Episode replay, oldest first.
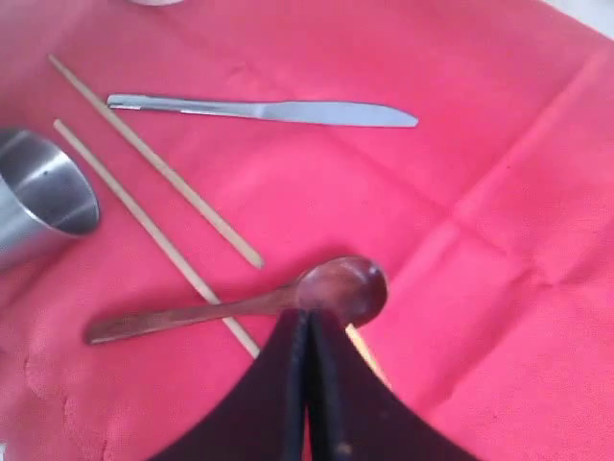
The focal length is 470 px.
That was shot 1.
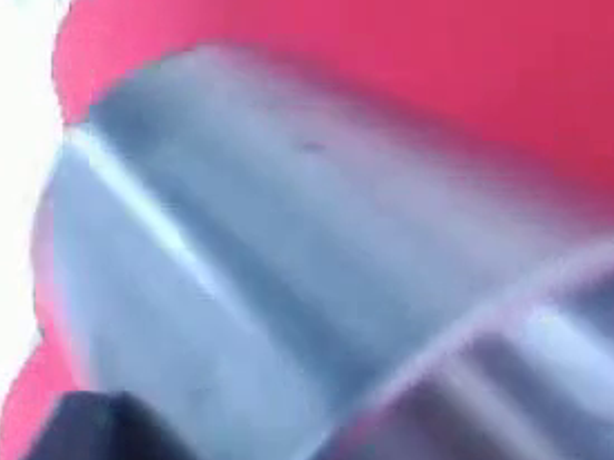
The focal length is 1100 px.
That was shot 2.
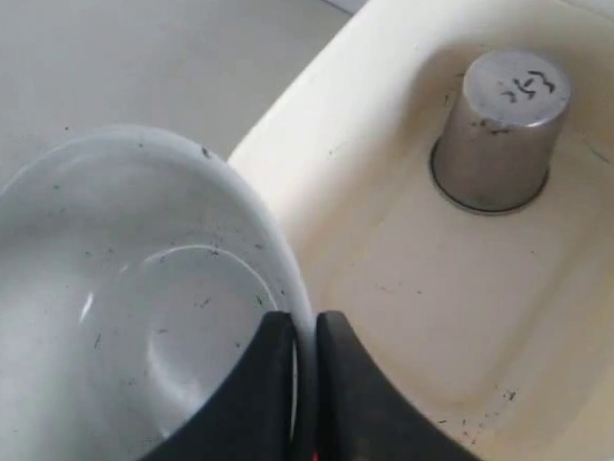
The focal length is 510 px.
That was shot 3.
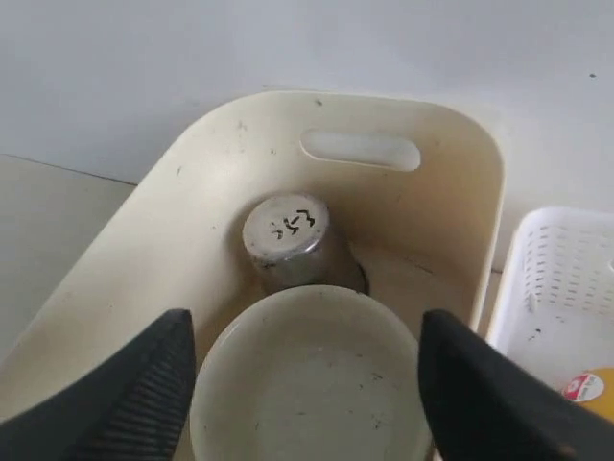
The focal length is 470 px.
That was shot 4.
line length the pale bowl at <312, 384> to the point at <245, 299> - 8.1 centimetres
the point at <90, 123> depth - 41.7 centimetres
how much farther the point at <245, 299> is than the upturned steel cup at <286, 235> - 5.9 centimetres
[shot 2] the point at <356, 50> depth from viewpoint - 19.0 centimetres
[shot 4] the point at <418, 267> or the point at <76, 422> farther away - the point at <418, 267>
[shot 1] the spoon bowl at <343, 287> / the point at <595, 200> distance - 14.2 centimetres
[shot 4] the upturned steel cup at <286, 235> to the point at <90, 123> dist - 23.9 centimetres
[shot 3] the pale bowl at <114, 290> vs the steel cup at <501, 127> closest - the pale bowl
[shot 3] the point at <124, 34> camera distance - 44.4 centimetres
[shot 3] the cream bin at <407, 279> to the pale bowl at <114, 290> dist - 20.8 centimetres
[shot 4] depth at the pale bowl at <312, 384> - 29.5 centimetres
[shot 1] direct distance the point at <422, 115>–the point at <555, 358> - 15.0 centimetres
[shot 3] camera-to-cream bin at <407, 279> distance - 32.8 centimetres
